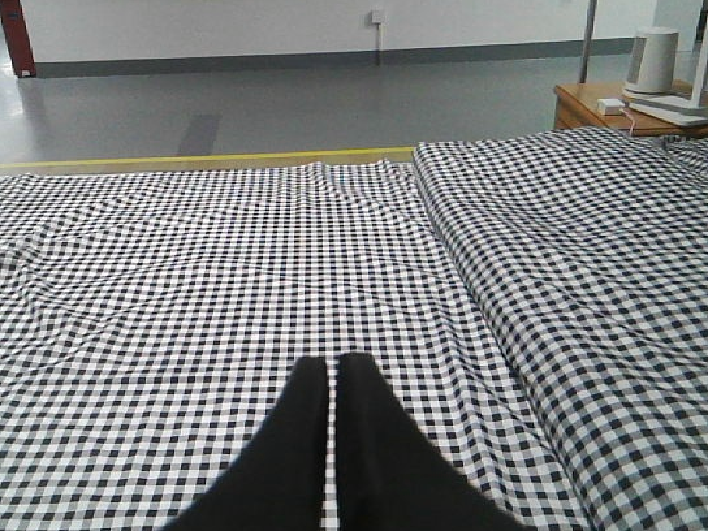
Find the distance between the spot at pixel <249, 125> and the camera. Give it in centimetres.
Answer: Roughly 336.5 cm.
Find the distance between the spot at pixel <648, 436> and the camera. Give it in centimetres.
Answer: Roughly 61.2 cm.
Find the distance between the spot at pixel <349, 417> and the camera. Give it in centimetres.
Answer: Roughly 9.4 cm.
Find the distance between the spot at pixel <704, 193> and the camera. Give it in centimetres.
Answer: Roughly 106.2 cm.
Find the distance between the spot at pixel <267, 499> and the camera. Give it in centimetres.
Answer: Roughly 7.3 cm.
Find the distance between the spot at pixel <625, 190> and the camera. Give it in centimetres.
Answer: Roughly 109.7 cm.
